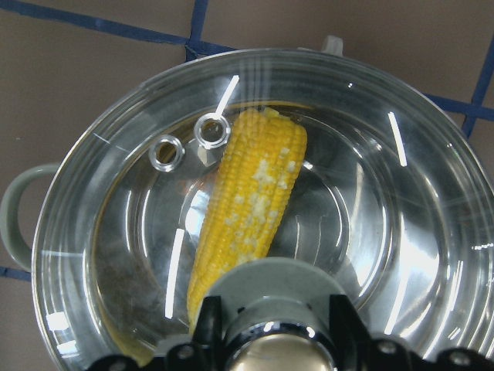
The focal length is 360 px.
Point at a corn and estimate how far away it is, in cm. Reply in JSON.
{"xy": [265, 152], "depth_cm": 22.2}
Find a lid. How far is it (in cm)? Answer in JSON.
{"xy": [388, 212], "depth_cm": 26.0}
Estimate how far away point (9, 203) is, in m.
0.19
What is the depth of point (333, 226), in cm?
28.7
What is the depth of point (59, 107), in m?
0.30
